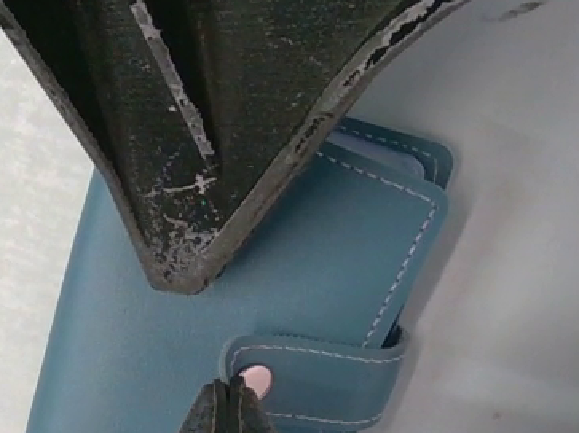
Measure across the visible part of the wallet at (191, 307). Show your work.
Real size ≈ 7.8 cm
Edge pixels: (66, 273), (400, 365)
Size in the image = sqrt((400 - 66)^2 + (365 - 273)^2) = 346 px
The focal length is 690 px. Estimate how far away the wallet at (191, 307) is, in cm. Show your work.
Depth = focal length * real size / size in the image = 690 * 7.8 / 346 = 15.6 cm
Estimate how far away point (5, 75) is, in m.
0.160
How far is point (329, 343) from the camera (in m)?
0.151
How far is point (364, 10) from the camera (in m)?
0.087
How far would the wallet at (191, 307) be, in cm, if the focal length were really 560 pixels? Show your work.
Depth = focal length * real size / size in the image = 560 * 7.8 / 346 = 12.6 cm
